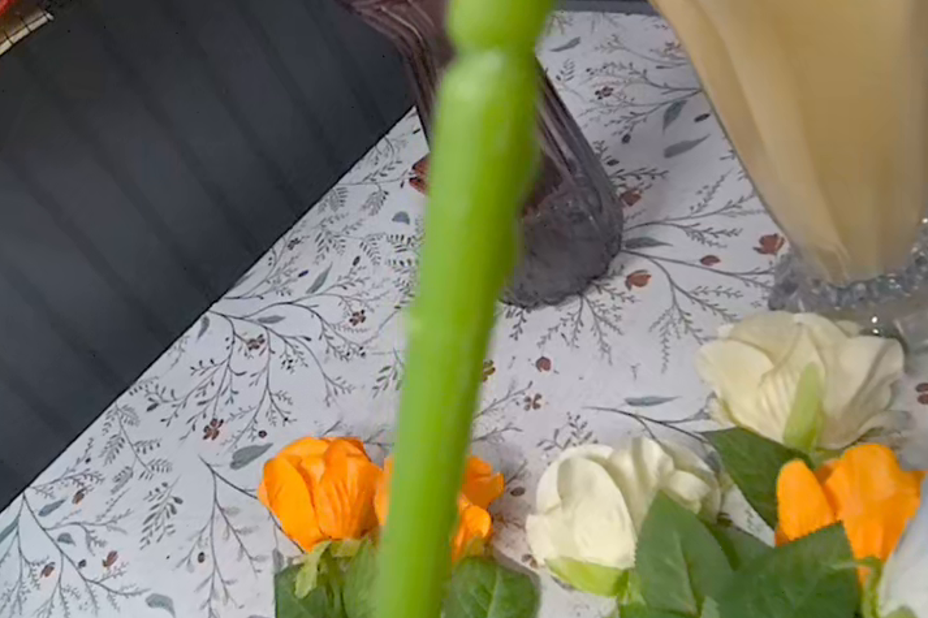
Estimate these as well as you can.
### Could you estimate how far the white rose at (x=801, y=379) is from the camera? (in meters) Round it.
Around 0.37 m.

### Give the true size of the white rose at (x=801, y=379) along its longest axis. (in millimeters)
Around 81 mm.

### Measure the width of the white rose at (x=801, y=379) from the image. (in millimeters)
Around 56 mm.

